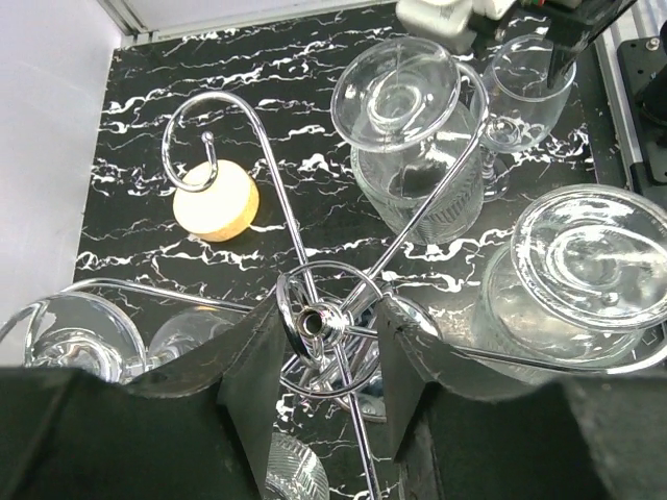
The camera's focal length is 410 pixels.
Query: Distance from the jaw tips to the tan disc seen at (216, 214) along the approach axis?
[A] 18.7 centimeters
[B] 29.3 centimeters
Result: B
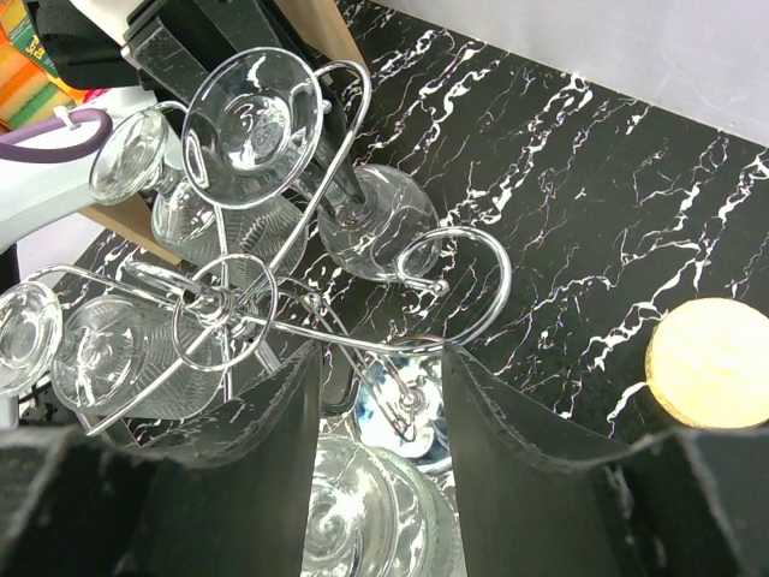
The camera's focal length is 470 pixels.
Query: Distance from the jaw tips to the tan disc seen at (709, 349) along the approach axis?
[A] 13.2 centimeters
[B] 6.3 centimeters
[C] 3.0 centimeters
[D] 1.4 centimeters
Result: A
